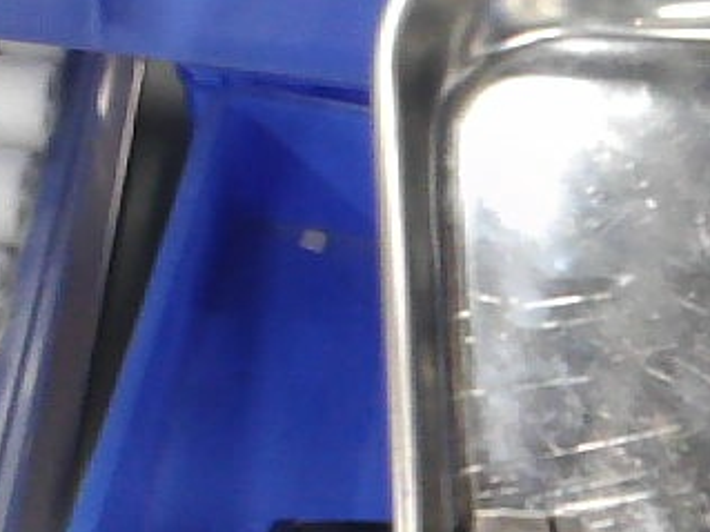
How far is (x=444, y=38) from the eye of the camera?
0.577ft

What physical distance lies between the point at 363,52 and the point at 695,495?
199 mm

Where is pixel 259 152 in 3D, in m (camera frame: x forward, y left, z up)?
(0.729, 0.063, 0.075)

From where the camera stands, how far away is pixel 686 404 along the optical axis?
6.13 inches

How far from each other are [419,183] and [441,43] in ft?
0.09

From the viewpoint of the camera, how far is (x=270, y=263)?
0.85 meters

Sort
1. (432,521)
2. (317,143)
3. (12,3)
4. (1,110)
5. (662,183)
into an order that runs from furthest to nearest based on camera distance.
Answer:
1. (317,143)
2. (1,110)
3. (12,3)
4. (662,183)
5. (432,521)

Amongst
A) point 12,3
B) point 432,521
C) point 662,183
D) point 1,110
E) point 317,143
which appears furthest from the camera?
point 317,143

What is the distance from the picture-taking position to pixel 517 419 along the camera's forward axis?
15.4cm

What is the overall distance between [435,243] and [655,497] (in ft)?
0.15

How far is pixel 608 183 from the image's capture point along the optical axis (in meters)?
0.17

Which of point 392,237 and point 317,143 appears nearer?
point 392,237

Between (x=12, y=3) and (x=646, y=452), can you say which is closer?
(x=646, y=452)

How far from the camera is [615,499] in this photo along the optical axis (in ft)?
0.49

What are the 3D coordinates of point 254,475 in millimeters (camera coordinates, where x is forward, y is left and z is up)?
(742, 67, -140)

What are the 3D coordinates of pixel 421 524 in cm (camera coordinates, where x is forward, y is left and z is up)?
(11.1, -0.7, -2.6)

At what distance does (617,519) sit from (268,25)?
0.20 meters

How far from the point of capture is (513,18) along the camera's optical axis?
0.18m

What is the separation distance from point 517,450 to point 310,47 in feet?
0.63

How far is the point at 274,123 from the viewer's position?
671 mm

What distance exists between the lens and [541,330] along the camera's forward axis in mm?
157

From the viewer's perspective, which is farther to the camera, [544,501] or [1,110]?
[1,110]

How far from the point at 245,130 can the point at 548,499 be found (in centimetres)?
51.4
